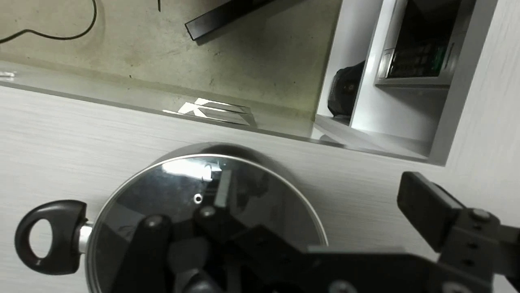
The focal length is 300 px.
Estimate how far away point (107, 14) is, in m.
1.128
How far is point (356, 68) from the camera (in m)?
0.918
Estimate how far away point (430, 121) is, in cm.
75.7
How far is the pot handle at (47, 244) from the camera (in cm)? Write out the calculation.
Real size ≈ 8.3 cm
Edge pixels: (42, 273), (55, 201)
Size in pixels = √((55 − 42)² + (273 − 201)²) = 73 px
Distance = focal length × real size / size in pixels = 300 × 8.3 / 73 = 34.1 cm
